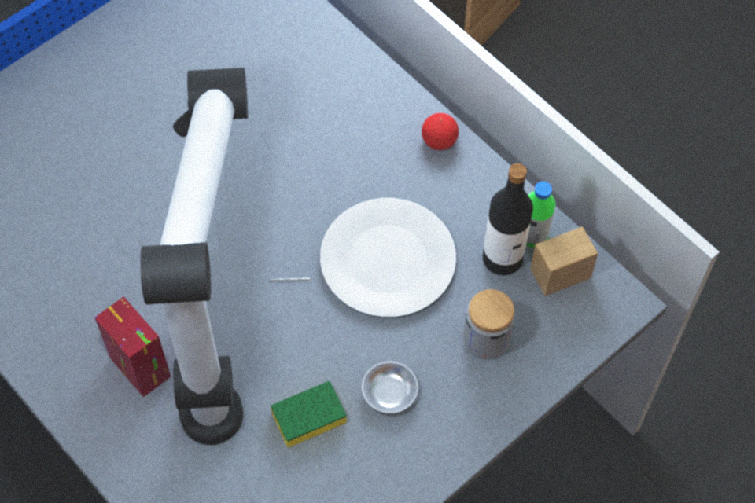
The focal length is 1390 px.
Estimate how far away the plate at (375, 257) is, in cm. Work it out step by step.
True size ≈ 25.2 cm
Edges: (320, 257), (455, 257)
Apparent size = 455 − 320 = 135 px
Distance = focal length × true size / apparent size = 1390 × 25.2 / 135 = 259.5 cm
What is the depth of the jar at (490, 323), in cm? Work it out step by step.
True size ≈ 8.3 cm
Edges: (465, 319), (512, 328)
Apparent size = √((512 − 465)² + (328 − 319)²) = 48 px
Distance = focal length × true size / apparent size = 1390 × 8.3 / 48 = 240.4 cm
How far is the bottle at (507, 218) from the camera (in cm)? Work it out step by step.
True size ≈ 7.3 cm
Edges: (489, 216), (530, 222)
Apparent size = √((530 − 489)² + (222 − 216)²) = 41 px
Distance = focal length × true size / apparent size = 1390 × 7.3 / 41 = 247.5 cm
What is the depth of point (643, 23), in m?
3.818
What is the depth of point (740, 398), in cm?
327.2
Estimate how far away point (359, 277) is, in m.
2.576
